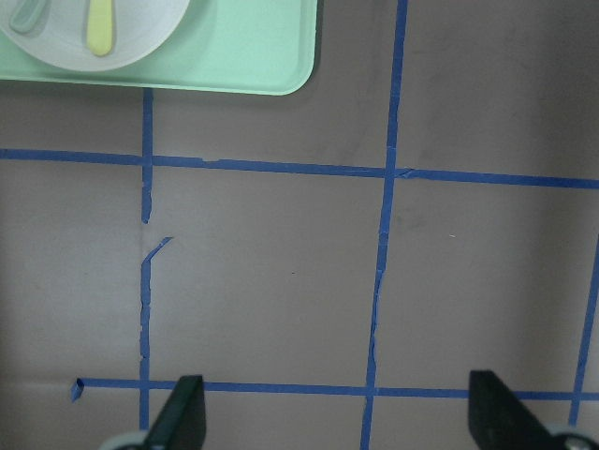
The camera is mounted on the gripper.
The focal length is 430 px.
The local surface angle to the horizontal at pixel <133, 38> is 1 degree.
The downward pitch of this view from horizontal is 82 degrees.
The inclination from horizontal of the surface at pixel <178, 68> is 0 degrees.
